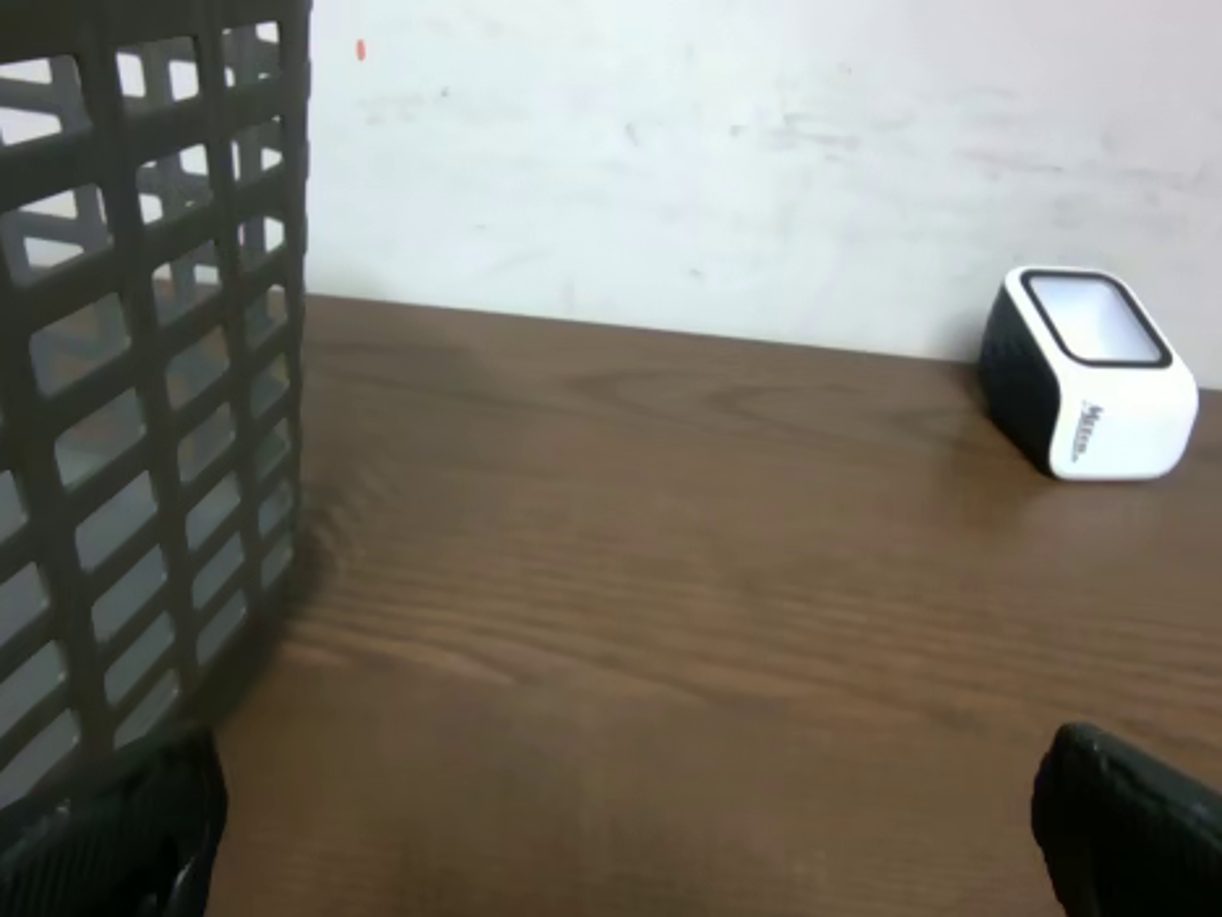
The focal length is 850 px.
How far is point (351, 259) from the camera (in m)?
0.602
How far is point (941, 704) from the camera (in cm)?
33.2
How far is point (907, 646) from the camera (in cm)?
35.7
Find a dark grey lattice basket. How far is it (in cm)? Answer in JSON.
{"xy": [43, 393], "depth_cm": 16.0}
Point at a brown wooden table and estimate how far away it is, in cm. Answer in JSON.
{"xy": [693, 602], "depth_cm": 36.7}
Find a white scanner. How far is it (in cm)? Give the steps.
Position in the image: (1092, 374)
Edges: (977, 373), (1189, 373)
Span in pixels = 1189 - 977 = 212 px
Real span: about 11.9 cm
Distance = focal length * real span / span in pixels = 850 * 11.9 / 212 = 47.7 cm
